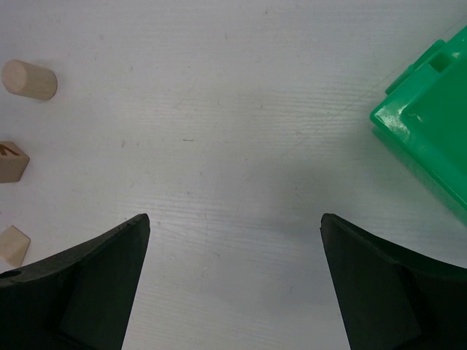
With a left-right mirroring error, which side of the gripper would the tan wooden cylinder at (25, 79) show up on in the camera image, left or right? right
Want the small tan wooden cube at (13, 160) farther from the image centre? Push it from which side, left or right? right
